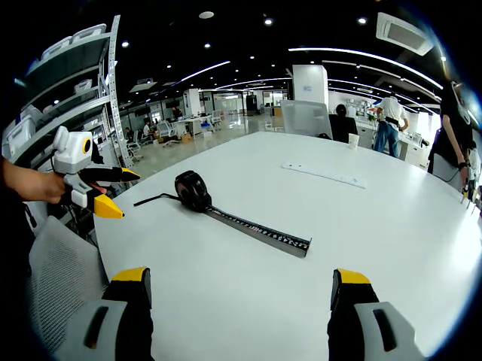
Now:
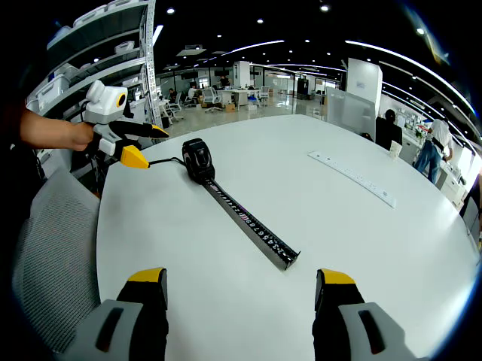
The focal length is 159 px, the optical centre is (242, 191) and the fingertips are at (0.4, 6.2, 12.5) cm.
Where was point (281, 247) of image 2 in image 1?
[295, 241]
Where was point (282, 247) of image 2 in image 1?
[296, 241]
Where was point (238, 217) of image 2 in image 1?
[250, 230]
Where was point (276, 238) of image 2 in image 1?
[288, 235]
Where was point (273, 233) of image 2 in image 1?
[284, 233]
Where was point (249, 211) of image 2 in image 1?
[256, 223]
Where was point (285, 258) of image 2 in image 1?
[302, 247]
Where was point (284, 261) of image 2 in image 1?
[302, 249]
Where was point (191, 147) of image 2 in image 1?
[187, 179]
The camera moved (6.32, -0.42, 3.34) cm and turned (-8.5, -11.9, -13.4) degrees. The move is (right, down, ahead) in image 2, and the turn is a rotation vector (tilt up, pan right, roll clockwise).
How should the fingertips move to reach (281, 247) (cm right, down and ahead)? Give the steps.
In image 1: (295, 241)
Lens distortion: small
With the camera's turn undone = (295, 241) rotated by (8.5, 11.9, 13.4) degrees = (320, 235)
Parallax in x = 320 - 281 = 39 px
Pixels from centre = 320 - 242 = 78 px
Depth = (focal length · move right - pixels from centre · move ahead) / parallax = (159 · 6.32 - 78 · 3.34) / 39 = (1004.88 - 260.52) / 39 = 744.36 / 39 = 19.1 cm
Right of the camera ≈ 5.1 cm
Down from the camera ≈ 7.2 cm
From the fingertips = (right, down, depth) - fingertips = (5.1, 7.2, 19.1) - (0.4, 6.2, 12.5) = (4.7, 1.0, 6.6) cm
If I closed now, would that point be between the fingertips? no
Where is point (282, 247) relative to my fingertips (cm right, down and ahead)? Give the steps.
In image 1: (296, 241)
Lens distortion: small
With the camera's turn undone = (296, 241) rotated by (8.5, 11.9, 13.4) degrees = (321, 235)
Parallax in x = 321 - 282 = 39 px
Pixels from centre = 321 - 242 = 79 px
Depth = (focal length · move right - pixels from centre · move ahead) / parallax = (159 · 6.32 - 79 · 3.34) / 39 = (1004.88 - 263.86) / 39 = 741.02 / 39 = 19.0 cm
Right of the camera ≈ 5.1 cm
Down from the camera ≈ 7.1 cm
From the fingertips = (right, down, depth) - fingertips = (5.1, 7.1, 19.0) - (0.4, 6.2, 12.5) = (4.7, 0.9, 6.5) cm
If I closed now, would that point be between the fingertips? no
